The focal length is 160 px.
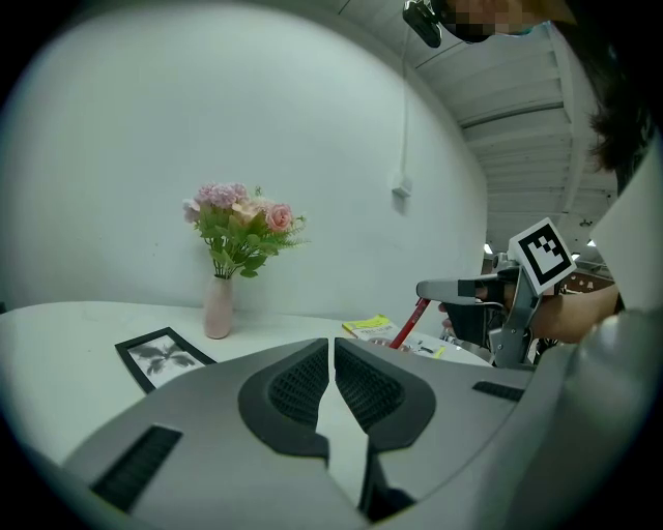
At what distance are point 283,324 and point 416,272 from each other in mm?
731

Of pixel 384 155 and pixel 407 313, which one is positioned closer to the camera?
pixel 384 155

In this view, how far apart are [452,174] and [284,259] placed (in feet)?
4.517

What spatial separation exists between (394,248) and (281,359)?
2.273ft

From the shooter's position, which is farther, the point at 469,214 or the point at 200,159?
the point at 469,214

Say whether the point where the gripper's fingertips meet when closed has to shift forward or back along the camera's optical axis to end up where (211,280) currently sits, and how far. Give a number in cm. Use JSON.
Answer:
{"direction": "forward", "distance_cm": 15.4}

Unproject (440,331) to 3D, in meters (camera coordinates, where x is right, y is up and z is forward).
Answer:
(0.988, -0.612, 1.188)

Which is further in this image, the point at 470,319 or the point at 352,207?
the point at 352,207

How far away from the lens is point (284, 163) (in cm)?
41.2

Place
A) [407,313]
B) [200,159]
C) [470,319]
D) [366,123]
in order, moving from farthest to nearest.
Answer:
[407,313], [366,123], [200,159], [470,319]

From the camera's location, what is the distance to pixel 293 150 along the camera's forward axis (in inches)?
16.43

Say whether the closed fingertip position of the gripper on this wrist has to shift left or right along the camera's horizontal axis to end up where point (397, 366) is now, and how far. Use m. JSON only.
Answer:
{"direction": "right", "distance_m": 0.025}

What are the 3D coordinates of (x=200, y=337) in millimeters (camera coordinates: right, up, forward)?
(-270, -152, 249)

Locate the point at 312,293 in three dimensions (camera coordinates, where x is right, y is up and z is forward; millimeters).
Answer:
(-65, -98, 517)

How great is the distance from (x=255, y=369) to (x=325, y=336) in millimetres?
376

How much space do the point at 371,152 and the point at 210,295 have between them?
72.3 cm

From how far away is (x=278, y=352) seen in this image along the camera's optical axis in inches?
3.32

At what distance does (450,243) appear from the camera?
1000 mm

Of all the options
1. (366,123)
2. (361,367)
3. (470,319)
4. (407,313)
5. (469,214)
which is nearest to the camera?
(361,367)

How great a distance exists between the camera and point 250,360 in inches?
2.83

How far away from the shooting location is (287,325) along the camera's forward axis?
42.1cm

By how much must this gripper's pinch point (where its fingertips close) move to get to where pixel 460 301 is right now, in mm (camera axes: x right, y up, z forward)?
(145, 9, 43)

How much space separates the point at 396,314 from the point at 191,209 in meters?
0.879

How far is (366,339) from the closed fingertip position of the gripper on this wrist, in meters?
0.353

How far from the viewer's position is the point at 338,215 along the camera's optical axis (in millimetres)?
524

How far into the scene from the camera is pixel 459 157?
1033mm

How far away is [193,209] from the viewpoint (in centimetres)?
21.8
